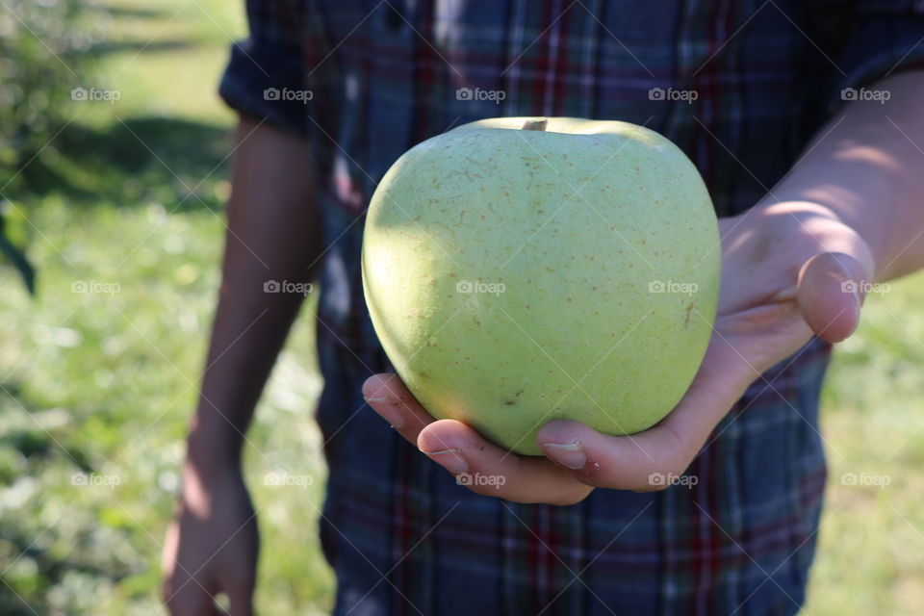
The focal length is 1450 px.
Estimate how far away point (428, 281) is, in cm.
39.8
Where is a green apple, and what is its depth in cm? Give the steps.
Location: (544, 273)
Endpoints: (362, 262), (717, 285)
Size in pixels = √((717 - 362)² + (285 - 262)²) = 356 px
True size ≈ 9.8 cm
Depth = focal length · true size / size in pixels = 1450 · 9.8 / 356 = 39.9 cm
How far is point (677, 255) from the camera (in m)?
0.399
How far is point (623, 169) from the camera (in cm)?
39.9
